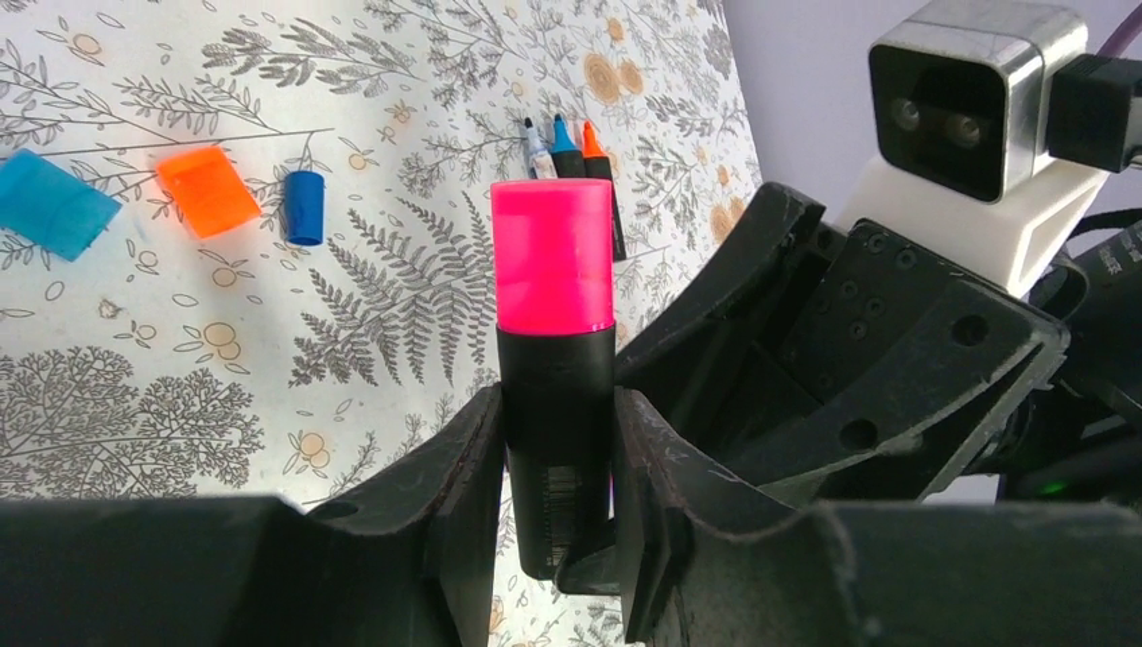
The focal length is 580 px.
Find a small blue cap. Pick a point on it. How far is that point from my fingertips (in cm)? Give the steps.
Where the fingertips would meet: pixel (565, 402), depth ≈ 14.9 cm
Small blue cap: pixel (303, 181), depth ≈ 25.6 cm
Ahead = object depth − fingertip depth = 25.6 − 14.9 = 10.7 cm
Right of the fingertips ≈ -11.8 cm
Down from the fingertips ≈ -8.5 cm
Total distance = √(ahead² + right² + down²) = √(10.7² + (-11.8)² + (-8.5)²) = 18.1 cm
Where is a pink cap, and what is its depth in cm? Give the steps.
Position in the image: (548, 212)
Edges: (551, 179), (553, 334)
Size in pixels = √((553 − 551)² + (334 − 179)²) = 155 px
Real size ≈ 3.2 cm
Distance from the camera = focal length × real size ÷ size in pixels = 580 × 3.2 ÷ 155 = 12.0 cm
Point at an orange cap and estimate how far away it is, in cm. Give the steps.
Position in the image: (199, 178)
Edges: (179, 208), (235, 171)
Size in pixels = √((235 − 179)² + (208 − 171)²) = 67 px
Real size ≈ 2.6 cm
Distance from the camera = focal length × real size ÷ size in pixels = 580 × 2.6 ÷ 67 = 22.5 cm
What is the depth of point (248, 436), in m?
0.237
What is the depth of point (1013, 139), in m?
0.136
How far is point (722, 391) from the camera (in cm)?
19.3
